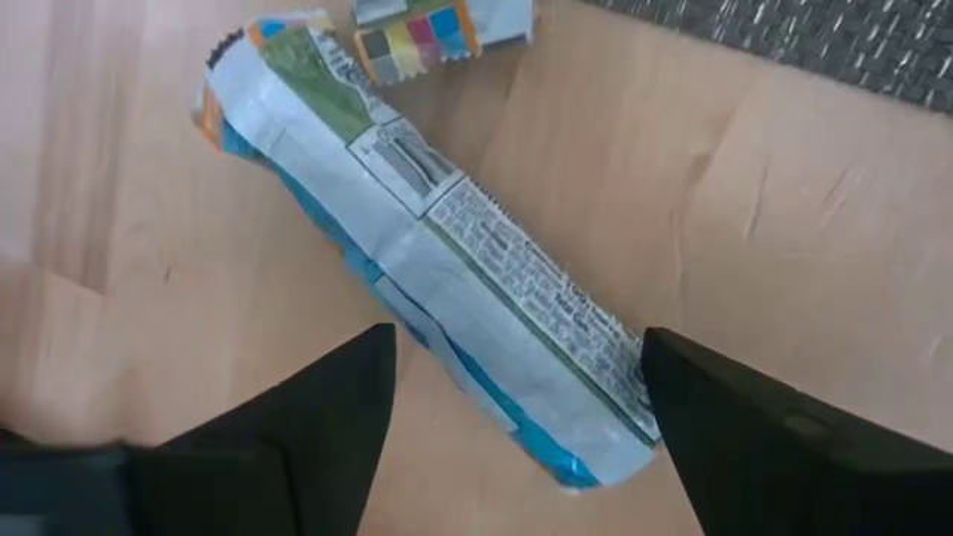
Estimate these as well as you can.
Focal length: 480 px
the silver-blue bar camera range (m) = 0.096
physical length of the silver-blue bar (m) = 0.121
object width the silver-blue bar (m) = 0.031
